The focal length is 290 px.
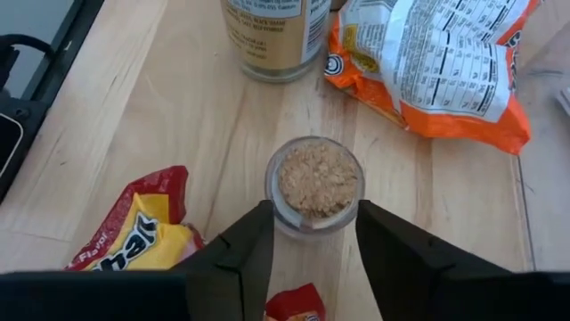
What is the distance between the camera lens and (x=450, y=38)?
144mm

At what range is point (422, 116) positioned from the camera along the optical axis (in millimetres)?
152

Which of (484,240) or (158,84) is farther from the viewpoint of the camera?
(158,84)

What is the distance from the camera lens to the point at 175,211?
0.112m

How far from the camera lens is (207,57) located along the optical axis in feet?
0.618

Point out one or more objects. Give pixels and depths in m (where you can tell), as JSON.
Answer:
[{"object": "orange packet", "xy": [427, 72], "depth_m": 0.143}, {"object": "small glass jar", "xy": [317, 182]}]

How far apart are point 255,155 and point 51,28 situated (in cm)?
16.6

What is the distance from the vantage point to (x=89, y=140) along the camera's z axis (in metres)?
0.167

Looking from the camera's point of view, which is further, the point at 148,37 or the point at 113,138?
the point at 148,37

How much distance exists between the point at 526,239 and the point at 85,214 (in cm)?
24.0

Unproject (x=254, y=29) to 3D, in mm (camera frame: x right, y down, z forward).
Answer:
(-16, -64, 140)

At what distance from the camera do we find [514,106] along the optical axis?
13.7cm

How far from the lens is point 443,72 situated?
0.141 metres

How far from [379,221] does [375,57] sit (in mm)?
105

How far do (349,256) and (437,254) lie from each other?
9.1 centimetres

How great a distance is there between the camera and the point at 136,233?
10.6cm

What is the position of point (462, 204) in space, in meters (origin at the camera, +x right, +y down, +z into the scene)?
(0.100, 0.023, 0.162)

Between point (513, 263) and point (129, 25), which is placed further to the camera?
point (129, 25)
